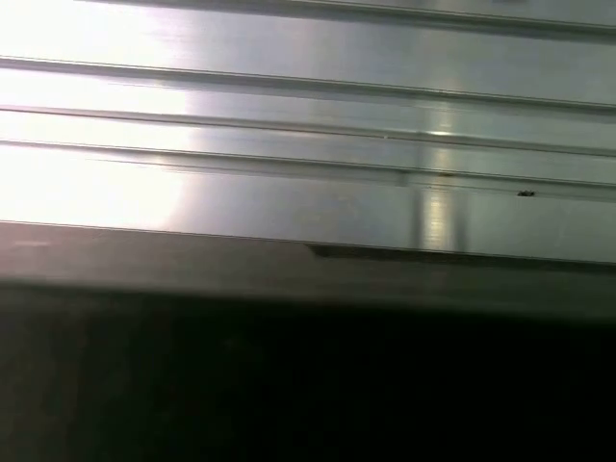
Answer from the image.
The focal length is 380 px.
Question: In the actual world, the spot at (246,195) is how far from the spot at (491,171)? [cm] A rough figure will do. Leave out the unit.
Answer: 13

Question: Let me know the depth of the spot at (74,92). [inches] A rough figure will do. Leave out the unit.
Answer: 7

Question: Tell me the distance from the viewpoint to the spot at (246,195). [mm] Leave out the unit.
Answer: 198

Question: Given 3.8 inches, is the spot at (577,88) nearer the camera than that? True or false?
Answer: false

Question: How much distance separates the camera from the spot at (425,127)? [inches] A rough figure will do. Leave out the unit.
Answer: 7

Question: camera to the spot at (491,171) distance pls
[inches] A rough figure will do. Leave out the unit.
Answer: 8

